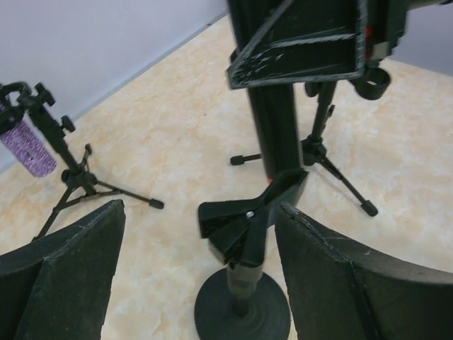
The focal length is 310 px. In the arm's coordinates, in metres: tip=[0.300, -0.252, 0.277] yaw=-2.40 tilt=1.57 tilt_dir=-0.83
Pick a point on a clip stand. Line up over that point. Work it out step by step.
Clip stand: pixel (241, 307)
Going straight down, the gripper lands at: (206, 247)
Error right in the image ≈ 0.017 m
Error up in the image ≈ 0.017 m (measured parallel to the ground, though from here the point appears below the landing spot)
Image right, in the arm's axes = (cos(yaw), sin(yaw)) = (cos(-2.40), sin(-2.40)) = (-0.737, -0.675)
Image up, in the arm's axes = (-sin(yaw), cos(yaw)) = (0.675, -0.737)
Move = error right · image right + error up · image up = 0.017 · (-0.737, -0.675) + 0.017 · (0.675, -0.737) = (-0.001, -0.024) m
Goal = tip + move = (0.300, -0.252) + (-0.001, -0.024) = (0.299, -0.276) m
Length of the move = √((-0.001)² + (-0.024)²) = 0.024 m
Lined up before the move (within 0.02 m)? 0.024 ≥ 0.02, so no
